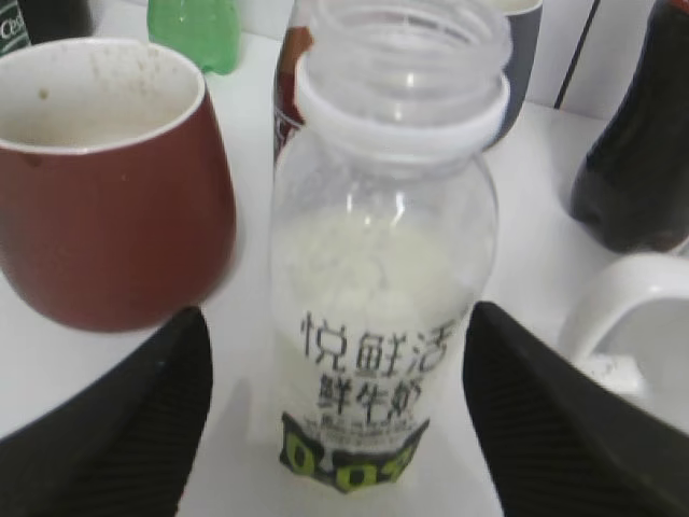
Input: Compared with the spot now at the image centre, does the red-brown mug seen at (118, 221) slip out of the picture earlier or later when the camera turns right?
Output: earlier
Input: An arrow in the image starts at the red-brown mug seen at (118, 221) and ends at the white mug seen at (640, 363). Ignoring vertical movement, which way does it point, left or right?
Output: right
